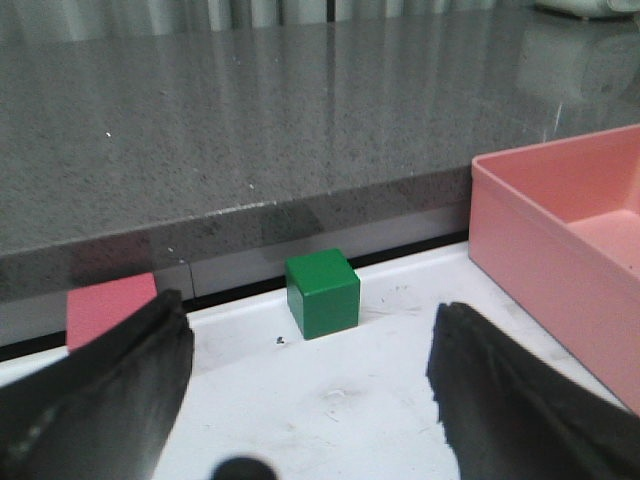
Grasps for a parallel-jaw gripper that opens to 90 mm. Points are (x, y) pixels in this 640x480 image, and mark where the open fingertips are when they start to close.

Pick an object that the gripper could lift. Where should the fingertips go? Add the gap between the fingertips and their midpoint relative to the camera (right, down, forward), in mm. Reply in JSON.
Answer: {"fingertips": [[269, 308], [371, 289]], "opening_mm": 89, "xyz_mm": [1, 68, 412]}

